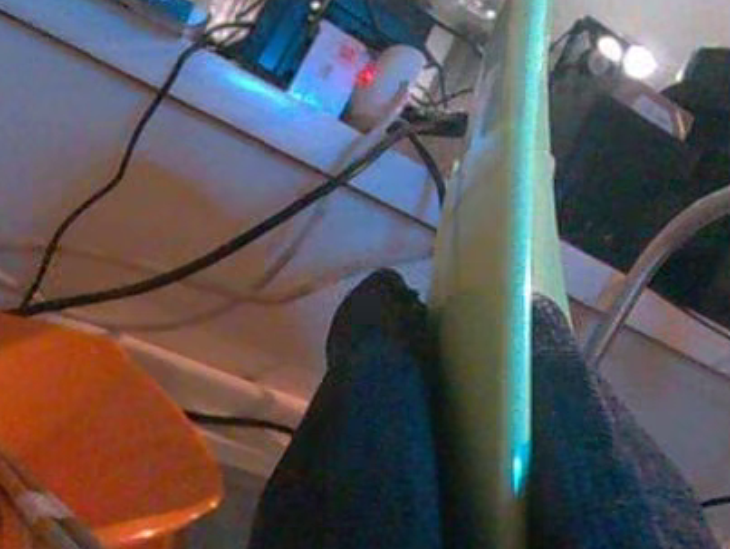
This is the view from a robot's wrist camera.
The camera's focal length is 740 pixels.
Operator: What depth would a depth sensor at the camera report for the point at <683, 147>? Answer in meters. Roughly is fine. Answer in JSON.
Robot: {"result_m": 0.71}
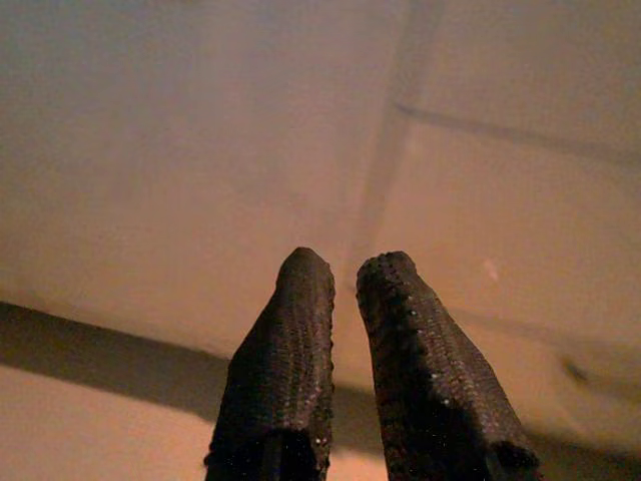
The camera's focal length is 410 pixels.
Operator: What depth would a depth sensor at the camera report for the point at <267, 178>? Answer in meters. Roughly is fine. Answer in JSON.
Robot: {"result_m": 0.43}
